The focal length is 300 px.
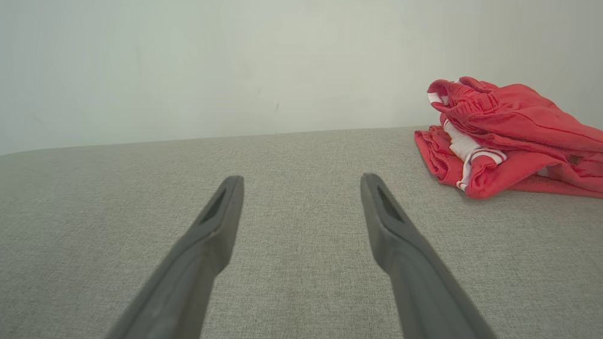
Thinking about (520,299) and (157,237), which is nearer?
(520,299)

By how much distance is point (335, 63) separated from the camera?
583 mm

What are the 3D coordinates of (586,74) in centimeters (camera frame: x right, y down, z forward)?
(55.8, -18.8, 53.8)

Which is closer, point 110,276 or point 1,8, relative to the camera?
point 110,276

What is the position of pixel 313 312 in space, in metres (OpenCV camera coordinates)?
(0.008, 0.095, 0.193)

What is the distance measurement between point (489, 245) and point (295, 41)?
0.489 meters

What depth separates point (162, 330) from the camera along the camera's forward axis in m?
0.057

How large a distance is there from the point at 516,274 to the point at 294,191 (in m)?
0.201

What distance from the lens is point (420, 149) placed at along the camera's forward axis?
36.5cm

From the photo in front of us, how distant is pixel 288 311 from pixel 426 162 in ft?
0.730

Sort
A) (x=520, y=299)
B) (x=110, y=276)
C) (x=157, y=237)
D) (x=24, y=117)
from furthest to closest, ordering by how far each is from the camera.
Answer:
(x=24, y=117) → (x=157, y=237) → (x=110, y=276) → (x=520, y=299)

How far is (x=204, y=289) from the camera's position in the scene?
0.244 ft

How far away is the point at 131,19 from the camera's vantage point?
1.908ft

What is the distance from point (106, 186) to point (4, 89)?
0.597 m

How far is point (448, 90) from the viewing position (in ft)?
1.117

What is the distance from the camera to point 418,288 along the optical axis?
0.067 metres

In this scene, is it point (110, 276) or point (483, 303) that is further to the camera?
point (110, 276)

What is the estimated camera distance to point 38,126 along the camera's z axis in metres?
0.713

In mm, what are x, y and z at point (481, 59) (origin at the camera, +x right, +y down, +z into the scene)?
(346, -212, 551)

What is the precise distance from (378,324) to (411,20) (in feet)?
1.760

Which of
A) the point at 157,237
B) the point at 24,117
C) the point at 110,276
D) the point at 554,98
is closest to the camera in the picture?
the point at 110,276

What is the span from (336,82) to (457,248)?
1.461ft

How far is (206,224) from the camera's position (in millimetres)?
86
